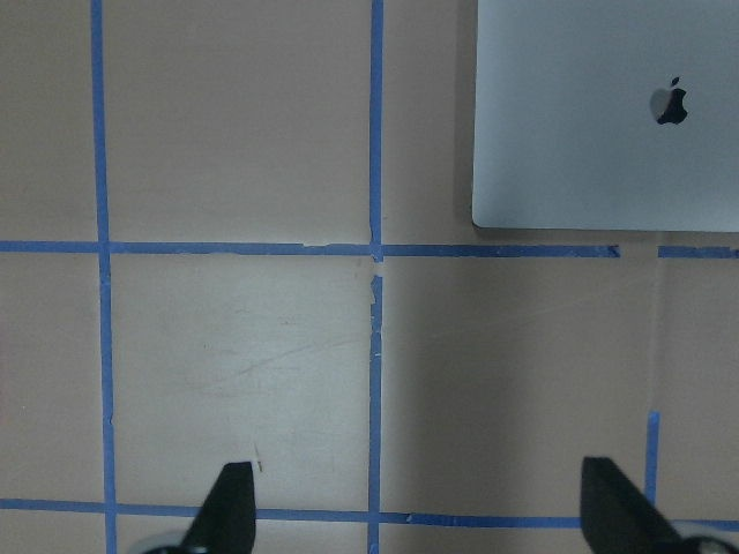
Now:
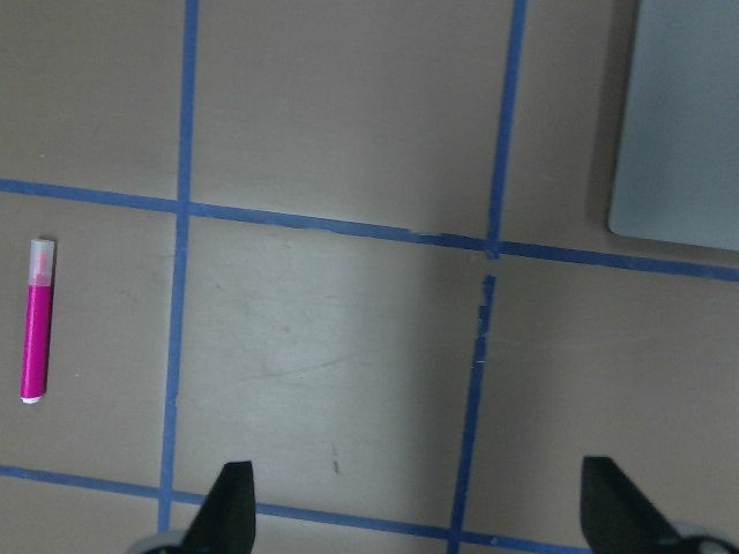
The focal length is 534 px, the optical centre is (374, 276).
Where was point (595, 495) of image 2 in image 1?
on the gripper
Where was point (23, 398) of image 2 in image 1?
out of view
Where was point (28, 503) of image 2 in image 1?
out of view
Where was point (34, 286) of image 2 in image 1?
out of view
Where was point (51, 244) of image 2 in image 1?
out of view
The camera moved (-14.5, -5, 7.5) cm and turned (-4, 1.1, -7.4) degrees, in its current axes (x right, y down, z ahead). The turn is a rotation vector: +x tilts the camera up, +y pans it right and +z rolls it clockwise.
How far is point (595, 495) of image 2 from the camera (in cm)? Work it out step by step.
In image 1: it moves with the camera, so can't triangulate
Depth ~ 13.6 cm
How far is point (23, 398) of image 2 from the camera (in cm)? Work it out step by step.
In image 1: out of view, so can't triangulate
Depth ~ 41.3 cm
